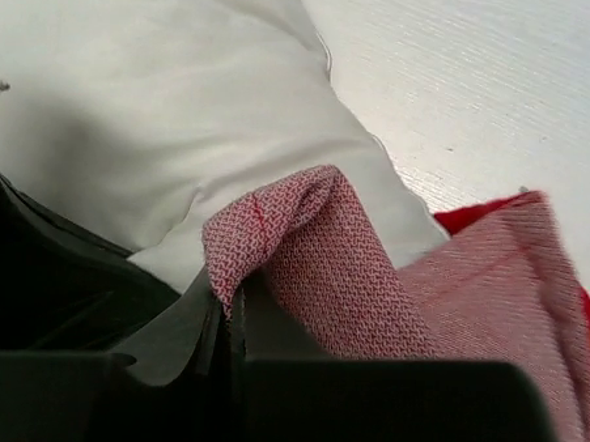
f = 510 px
The depth of the spot at (x=522, y=1) is 38.0cm.
The distance from the camera to the spot at (x=410, y=117) comes out to 37.9cm.
The distance from the camera to the spot at (x=21, y=164) is 22.4cm.
